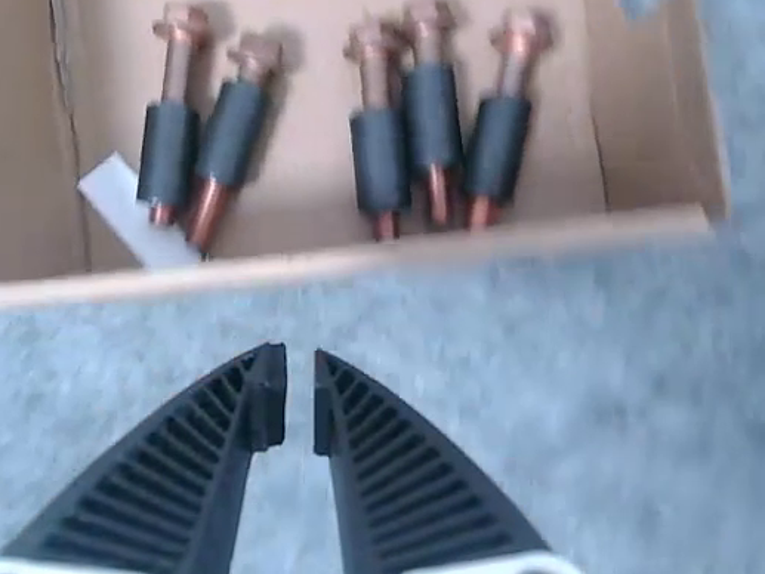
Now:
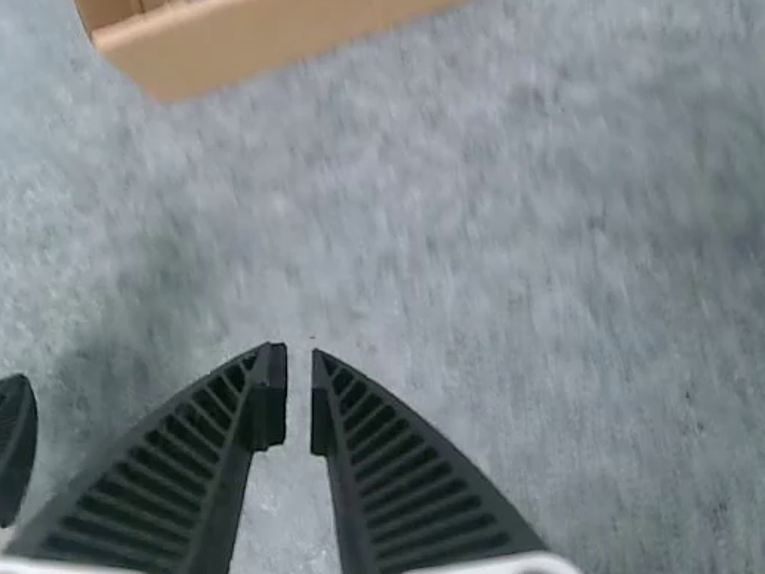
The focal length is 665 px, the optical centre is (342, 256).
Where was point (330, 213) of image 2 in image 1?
[311, 518]
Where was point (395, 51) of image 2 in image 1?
[436, 301]
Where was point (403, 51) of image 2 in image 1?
[447, 304]
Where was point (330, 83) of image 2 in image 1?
[339, 327]
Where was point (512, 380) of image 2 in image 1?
out of view
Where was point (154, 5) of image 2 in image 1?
[99, 150]
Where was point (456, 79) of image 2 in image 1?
[513, 363]
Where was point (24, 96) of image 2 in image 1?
out of view
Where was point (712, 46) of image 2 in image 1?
out of view
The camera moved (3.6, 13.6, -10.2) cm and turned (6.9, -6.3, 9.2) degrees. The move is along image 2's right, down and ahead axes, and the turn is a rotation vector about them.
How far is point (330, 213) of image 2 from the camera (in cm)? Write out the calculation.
In image 1: (311, 518)
Lens distortion: small
Without the rotation = (311, 518) rotated by (-6.9, 6.3, -9.2) degrees = (436, 612)
Shift in y = 612 - 213 = 399 px
Pixels from centre = 612 - 256 = 356 px
Depth = (focal length · move down - pixels from centre · move ahead) / shift = (665 · 13.6 - 356 · (-10.2)) / 399 = (9044 - (-3631.2)) / 399 = 12675.2 / 399 = 31.8 cm
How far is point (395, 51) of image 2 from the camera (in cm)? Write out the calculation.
In image 1: (436, 301)
Lens distortion: small
Without the rotation = (436, 301) rotated by (-6.9, 6.3, -9.2) degrees = (527, 362)
Shift in y = 362 - 51 = 311 px
Pixels from centre = 362 - 256 = 106 px
Depth = (focal length · move down - pixels from centre · move ahead) / shift = (665 · 13.6 - 106 · (-10.2)) / 311 = (9044 - (-1081.2)) / 311 = 10125.2 / 311 = 32.6 cm
